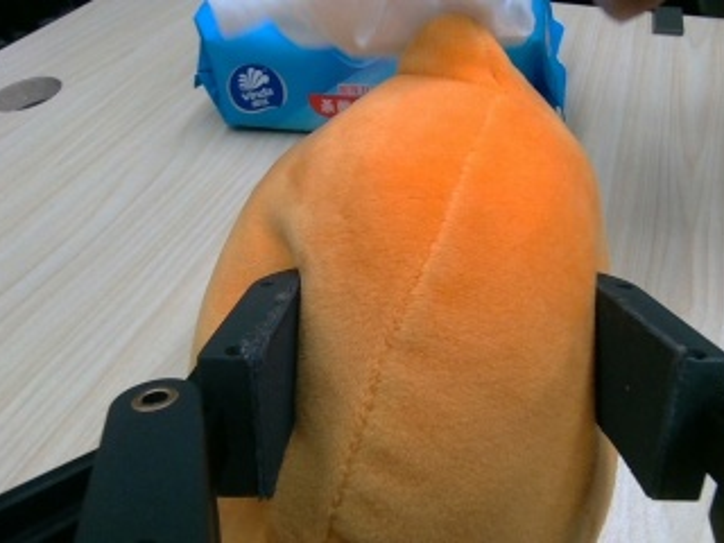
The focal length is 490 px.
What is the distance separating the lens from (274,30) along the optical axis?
264mm

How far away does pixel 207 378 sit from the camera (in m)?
0.067

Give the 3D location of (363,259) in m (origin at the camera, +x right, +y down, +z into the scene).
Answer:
(0.000, -0.002, 0.079)

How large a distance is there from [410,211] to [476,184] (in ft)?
0.043

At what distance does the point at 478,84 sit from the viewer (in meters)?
0.100

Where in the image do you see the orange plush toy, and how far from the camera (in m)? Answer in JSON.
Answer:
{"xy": [437, 281], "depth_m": 0.075}

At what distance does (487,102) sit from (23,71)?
443mm

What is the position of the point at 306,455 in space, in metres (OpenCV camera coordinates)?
(-0.008, 0.028, 0.075)

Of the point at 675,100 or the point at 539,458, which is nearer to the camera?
the point at 539,458

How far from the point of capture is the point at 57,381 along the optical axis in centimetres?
21.2

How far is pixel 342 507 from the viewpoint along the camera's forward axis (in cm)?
6.9

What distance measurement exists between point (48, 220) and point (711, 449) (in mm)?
314

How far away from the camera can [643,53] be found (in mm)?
338

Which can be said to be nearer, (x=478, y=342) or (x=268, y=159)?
(x=478, y=342)

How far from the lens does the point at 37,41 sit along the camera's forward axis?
1.448 feet

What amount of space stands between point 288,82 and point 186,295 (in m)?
0.131

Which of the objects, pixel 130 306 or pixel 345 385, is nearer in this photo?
pixel 345 385

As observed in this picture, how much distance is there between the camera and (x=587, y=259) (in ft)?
0.286
